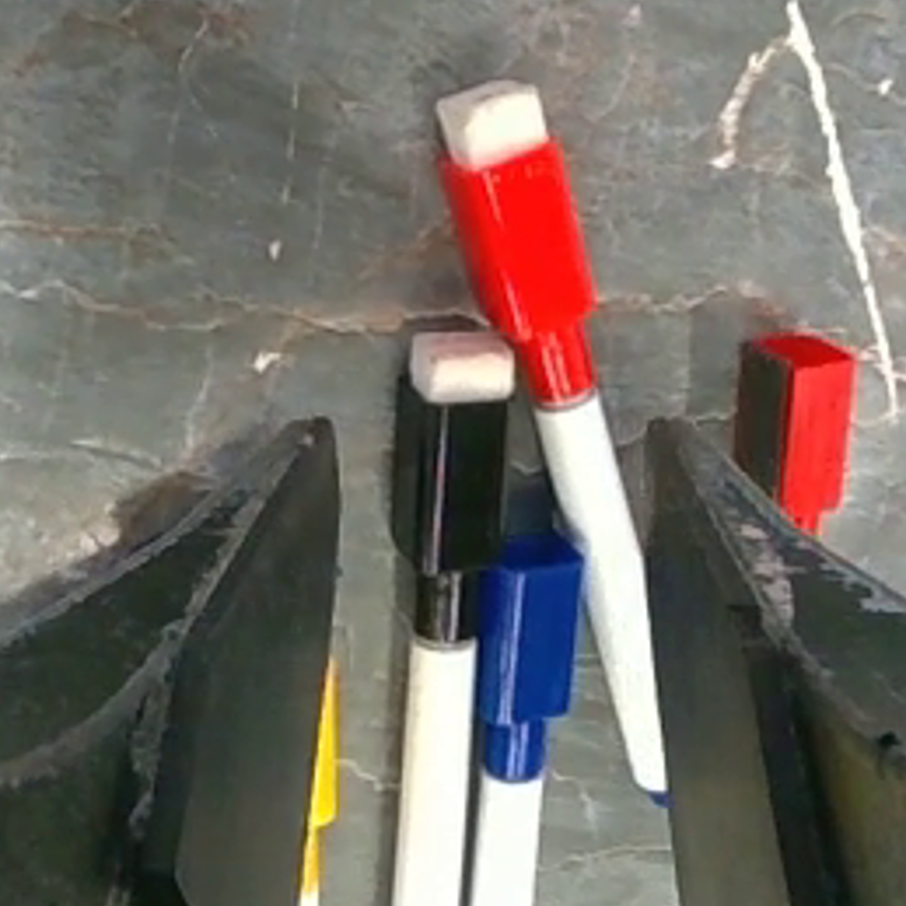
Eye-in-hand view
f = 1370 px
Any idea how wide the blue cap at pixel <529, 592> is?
0.013 m
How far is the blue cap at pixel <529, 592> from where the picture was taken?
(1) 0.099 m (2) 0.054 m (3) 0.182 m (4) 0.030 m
(3)
